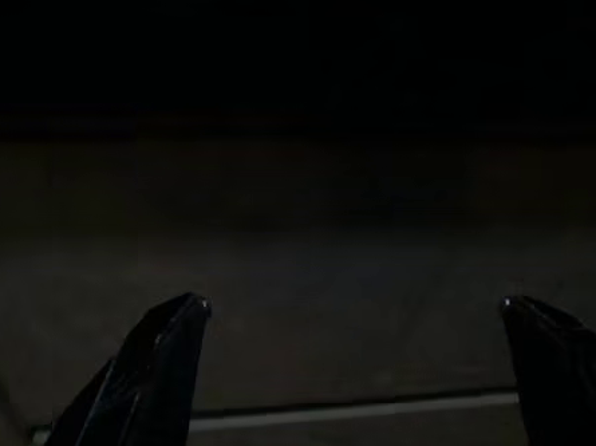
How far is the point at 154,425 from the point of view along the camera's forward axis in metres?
0.078

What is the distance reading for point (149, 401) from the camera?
77 mm

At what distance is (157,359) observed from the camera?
0.083m

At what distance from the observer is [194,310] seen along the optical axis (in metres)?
0.104

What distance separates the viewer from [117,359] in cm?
8.4

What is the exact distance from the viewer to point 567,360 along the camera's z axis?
0.083 meters

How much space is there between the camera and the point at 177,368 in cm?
8.9

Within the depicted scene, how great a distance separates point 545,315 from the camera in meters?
0.096
